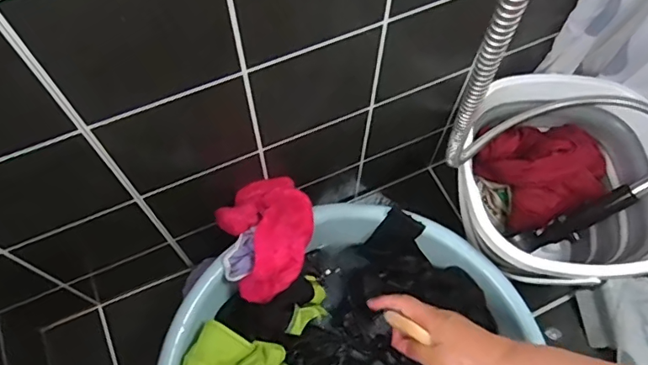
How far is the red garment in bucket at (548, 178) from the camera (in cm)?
75.3
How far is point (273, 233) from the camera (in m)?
0.615
